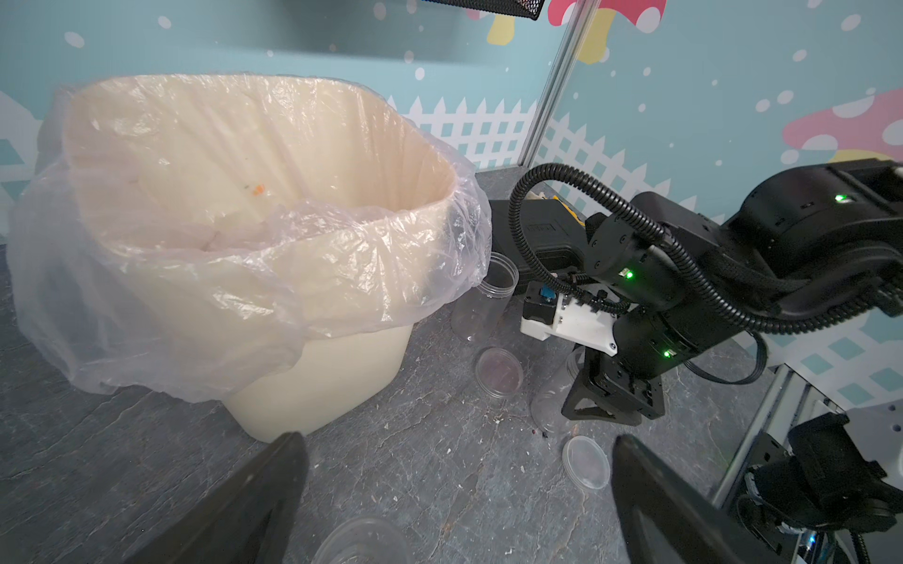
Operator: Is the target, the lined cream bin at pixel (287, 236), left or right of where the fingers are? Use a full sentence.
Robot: To line up with the lined cream bin at pixel (287, 236), the gripper must shift left.
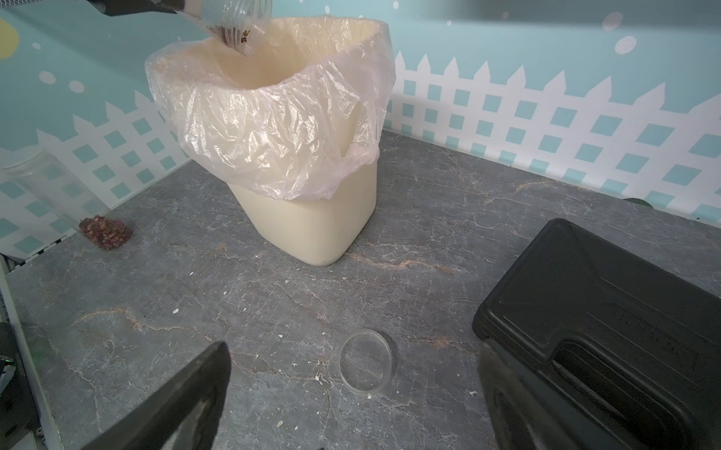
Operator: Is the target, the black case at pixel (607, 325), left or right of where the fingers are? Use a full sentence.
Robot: To line up with the black case at pixel (607, 325), the gripper must shift right.
